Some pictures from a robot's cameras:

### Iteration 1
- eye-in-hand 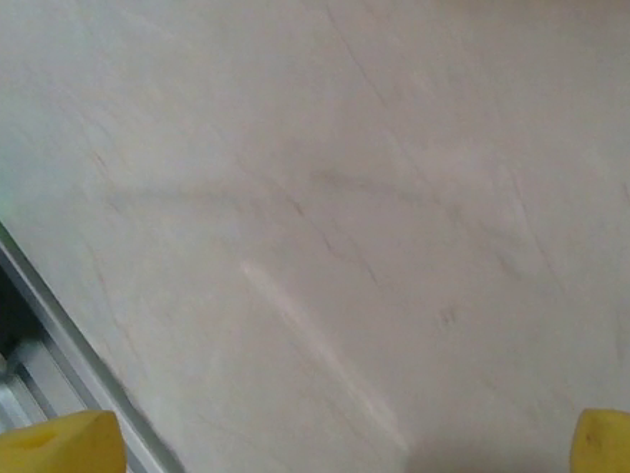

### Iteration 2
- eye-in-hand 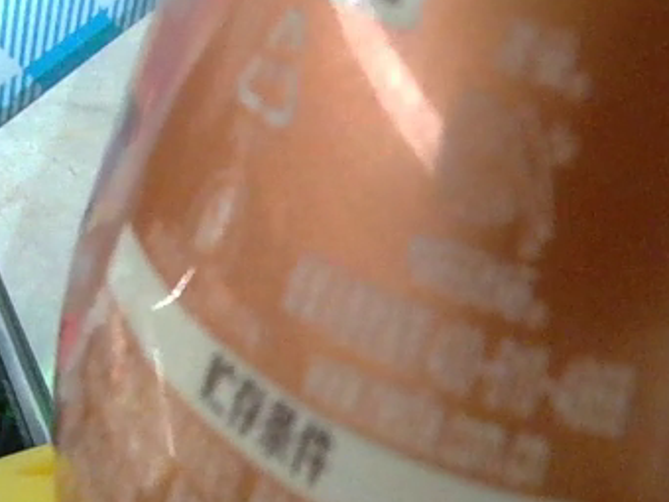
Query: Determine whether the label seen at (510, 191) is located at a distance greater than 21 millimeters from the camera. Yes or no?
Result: Yes.
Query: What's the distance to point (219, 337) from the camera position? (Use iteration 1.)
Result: Point (219, 337) sits about 301 millimeters away.
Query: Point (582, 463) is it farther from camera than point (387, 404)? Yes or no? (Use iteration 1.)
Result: No.
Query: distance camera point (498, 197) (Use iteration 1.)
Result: It's about 244 millimeters away.
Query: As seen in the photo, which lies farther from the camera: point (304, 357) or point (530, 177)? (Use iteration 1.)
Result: It's point (304, 357).
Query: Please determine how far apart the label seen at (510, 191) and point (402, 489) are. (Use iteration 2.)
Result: Just about 20 millimeters.
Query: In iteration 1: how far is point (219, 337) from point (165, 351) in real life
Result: 37 millimeters or so.
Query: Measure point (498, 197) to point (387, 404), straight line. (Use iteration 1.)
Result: Just about 109 millimeters.
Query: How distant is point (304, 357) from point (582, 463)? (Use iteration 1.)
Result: I'd say 200 millimeters.
